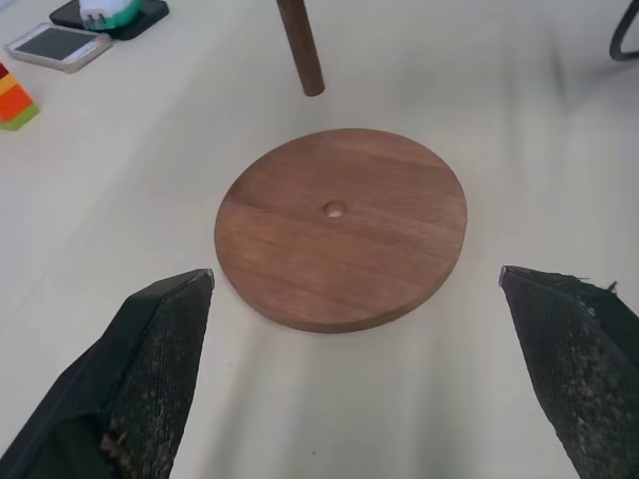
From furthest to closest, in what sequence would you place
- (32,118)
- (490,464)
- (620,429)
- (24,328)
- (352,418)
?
(32,118) → (24,328) → (352,418) → (490,464) → (620,429)

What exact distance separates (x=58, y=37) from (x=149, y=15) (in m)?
0.113

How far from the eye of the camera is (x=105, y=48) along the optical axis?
0.467 metres

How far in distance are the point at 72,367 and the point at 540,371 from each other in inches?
3.39

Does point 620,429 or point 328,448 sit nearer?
point 620,429

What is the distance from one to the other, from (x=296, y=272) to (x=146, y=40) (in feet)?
1.278

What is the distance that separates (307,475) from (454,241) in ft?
0.419

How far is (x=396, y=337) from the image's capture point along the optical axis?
7.71 inches

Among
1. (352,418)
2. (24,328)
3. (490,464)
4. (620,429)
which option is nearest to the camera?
(620,429)

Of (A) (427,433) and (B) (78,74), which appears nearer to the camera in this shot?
(A) (427,433)

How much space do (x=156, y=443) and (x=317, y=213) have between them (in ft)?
0.590

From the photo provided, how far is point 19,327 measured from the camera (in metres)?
0.240

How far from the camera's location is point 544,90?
0.949 ft

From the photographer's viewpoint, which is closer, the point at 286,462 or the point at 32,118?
the point at 286,462

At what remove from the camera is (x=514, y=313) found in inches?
3.81

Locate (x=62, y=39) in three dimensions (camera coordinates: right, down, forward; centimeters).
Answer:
(-29.8, -23.3, 48.3)

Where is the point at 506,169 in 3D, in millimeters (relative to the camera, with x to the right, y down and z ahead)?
(113, -42, 250)

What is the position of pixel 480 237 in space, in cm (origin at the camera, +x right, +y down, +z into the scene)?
(8.7, -0.1, 22.3)

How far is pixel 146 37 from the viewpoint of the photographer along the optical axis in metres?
0.471

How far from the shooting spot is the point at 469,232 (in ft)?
0.742

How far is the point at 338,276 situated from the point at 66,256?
0.183 metres

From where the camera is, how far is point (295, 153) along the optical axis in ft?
0.900

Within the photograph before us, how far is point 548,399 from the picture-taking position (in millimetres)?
81
